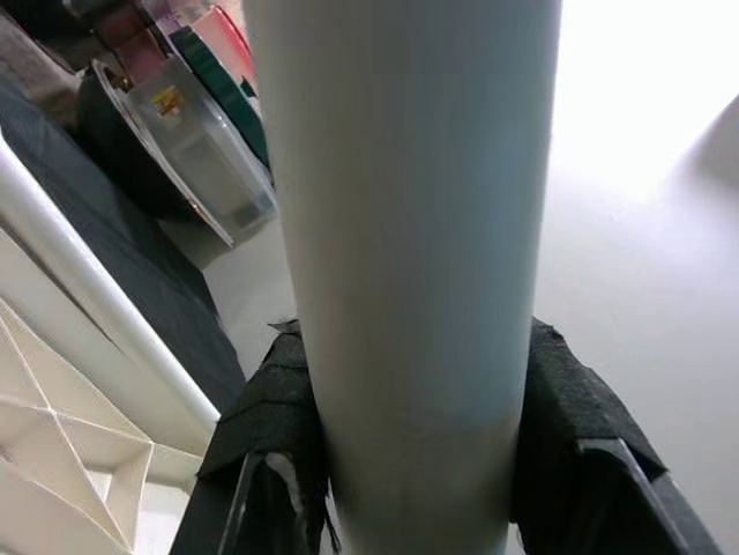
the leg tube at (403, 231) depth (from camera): 5 centimetres
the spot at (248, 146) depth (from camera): 101 centimetres
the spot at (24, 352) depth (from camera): 33 centimetres
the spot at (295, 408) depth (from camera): 7 centimetres
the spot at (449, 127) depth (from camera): 5 centimetres
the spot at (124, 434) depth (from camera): 37 centimetres
